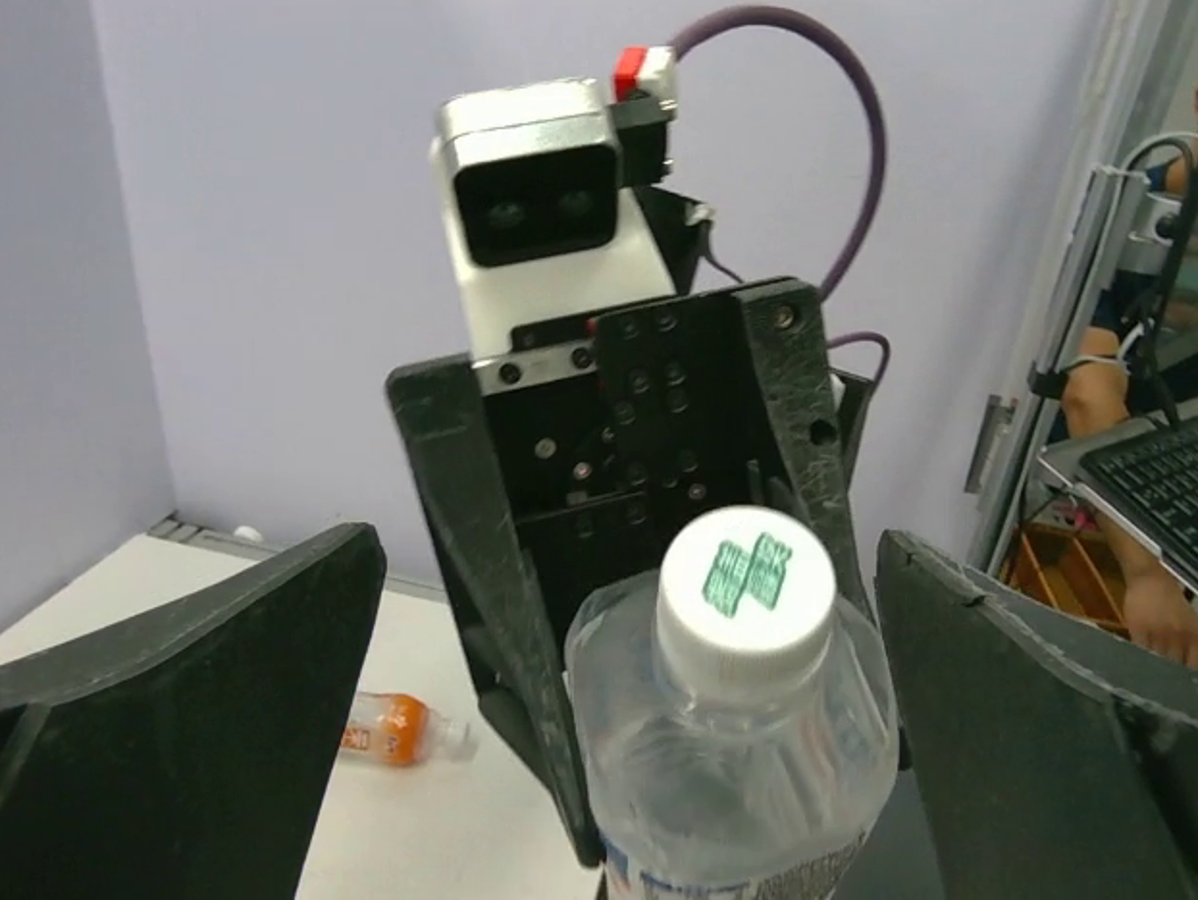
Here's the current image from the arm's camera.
Measured from the camera's view, what's the offset of the orange bottle at (401, 731) from the white cap at (746, 573) in left/right, up/down and forward/back?
Answer: 0.254 m to the left, 0.247 m down, 0.646 m forward
Is the white cap at (746, 573) less wide than 0.06 m? Reply YES or NO.
Answer: YES
